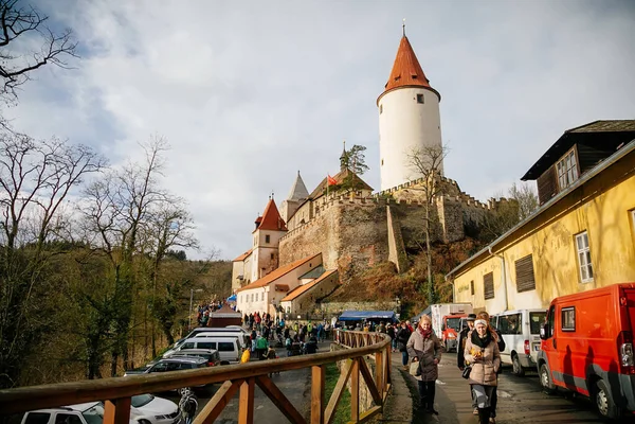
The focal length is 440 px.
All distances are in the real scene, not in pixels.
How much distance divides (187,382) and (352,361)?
319cm

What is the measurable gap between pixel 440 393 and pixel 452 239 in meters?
31.7

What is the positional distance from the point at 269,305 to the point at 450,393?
125ft

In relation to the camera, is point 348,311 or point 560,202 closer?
point 560,202

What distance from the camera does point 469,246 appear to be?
3972cm

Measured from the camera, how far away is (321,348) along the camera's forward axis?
28469mm

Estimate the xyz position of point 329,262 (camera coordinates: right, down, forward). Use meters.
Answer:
(1.22, 5.05, 44.06)

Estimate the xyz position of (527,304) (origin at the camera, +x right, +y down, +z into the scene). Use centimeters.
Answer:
(810, 357, 1692)

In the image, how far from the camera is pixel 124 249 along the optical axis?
2339cm

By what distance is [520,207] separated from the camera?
145ft

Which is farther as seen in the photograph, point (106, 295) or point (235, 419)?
point (106, 295)

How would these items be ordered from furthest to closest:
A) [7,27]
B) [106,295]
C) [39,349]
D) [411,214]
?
[411,214] > [106,295] > [39,349] > [7,27]

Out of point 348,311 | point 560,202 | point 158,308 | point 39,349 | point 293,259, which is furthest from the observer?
point 293,259

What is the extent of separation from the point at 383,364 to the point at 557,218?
9.02m

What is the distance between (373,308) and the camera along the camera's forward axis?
116 ft

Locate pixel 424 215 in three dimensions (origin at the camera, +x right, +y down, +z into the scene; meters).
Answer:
(10.34, 0.36, 42.22)

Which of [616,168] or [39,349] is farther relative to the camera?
[39,349]

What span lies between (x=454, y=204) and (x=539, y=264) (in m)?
26.8

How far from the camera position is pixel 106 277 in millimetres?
20453

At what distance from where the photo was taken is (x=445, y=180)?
43.5 m

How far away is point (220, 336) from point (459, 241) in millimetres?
26501

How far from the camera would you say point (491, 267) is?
2138 centimetres

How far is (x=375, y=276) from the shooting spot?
3875 cm
